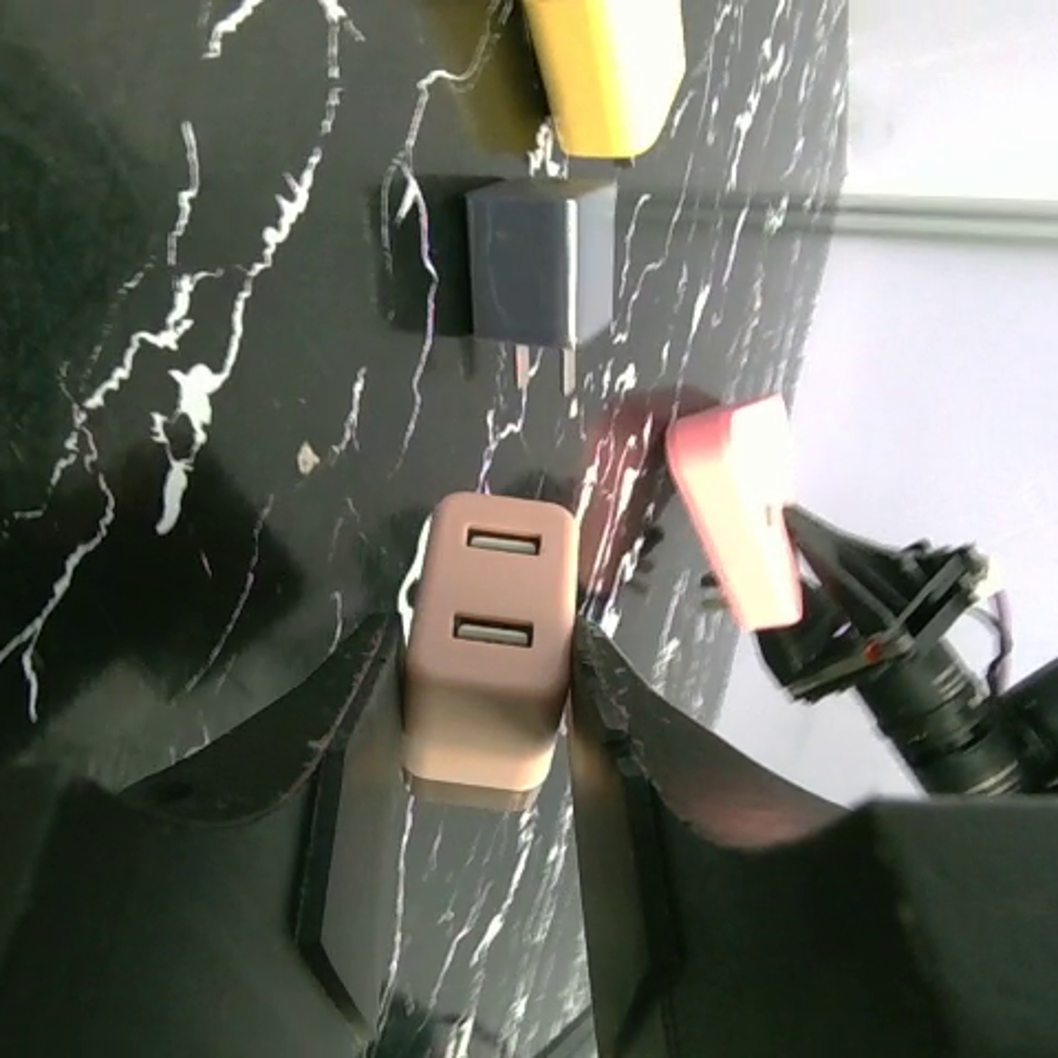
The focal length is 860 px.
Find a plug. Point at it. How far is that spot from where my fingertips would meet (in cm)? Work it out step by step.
Where the fingertips would meet: pixel (485, 648), depth: about 14.9 cm
Plug: pixel (497, 607), depth: about 13.6 cm
Forward = object depth - fingertip depth = 13.6 - 14.9 = -1.3 cm
Right of the fingertips: about 0.2 cm
Down from the fingertips: about -0.8 cm
Distance = sqrt(forward^2 + right^2 + down^2) = sqrt((-1.3)^2 + 0.2^2 + (-0.8)^2) = 1.5 cm
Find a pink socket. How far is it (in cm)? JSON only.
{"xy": [726, 452], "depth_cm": 37.2}
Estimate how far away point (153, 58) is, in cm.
11.4
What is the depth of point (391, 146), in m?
0.16
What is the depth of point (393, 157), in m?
0.17
